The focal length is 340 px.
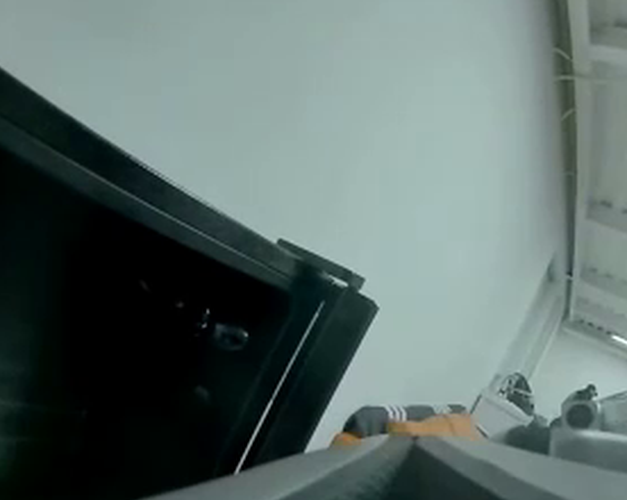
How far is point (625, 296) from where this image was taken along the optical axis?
3.271m

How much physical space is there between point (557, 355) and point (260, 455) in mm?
6369

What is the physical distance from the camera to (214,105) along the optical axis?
593 millimetres

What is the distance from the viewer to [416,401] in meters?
1.570

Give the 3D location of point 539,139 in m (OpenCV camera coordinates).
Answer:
(1.249, -0.668, 1.634)

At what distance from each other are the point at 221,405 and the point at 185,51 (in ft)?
1.717

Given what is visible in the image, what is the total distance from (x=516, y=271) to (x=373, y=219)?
166.9 cm

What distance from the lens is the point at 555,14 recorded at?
1.318 m

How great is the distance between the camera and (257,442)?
0.343 m

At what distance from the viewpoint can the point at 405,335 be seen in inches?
50.24

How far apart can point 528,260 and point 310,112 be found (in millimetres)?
2217

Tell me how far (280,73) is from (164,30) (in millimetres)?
224

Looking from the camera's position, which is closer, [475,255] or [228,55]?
[228,55]

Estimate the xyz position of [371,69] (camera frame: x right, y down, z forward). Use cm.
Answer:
(12.0, -43.4, 77.1)

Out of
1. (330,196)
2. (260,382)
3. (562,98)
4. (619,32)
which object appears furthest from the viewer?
(562,98)

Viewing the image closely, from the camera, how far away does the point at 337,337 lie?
1.119 ft

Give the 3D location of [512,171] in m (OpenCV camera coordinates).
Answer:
(0.970, -0.416, 1.502)

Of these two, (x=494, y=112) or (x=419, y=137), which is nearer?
(x=419, y=137)

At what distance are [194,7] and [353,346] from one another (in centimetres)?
56.9

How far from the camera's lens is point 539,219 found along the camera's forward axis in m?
2.085

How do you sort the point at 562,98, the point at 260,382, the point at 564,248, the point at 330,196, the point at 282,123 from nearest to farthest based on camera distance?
the point at 260,382
the point at 282,123
the point at 330,196
the point at 562,98
the point at 564,248

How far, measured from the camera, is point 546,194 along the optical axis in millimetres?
2037

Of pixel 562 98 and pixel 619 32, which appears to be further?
pixel 562 98
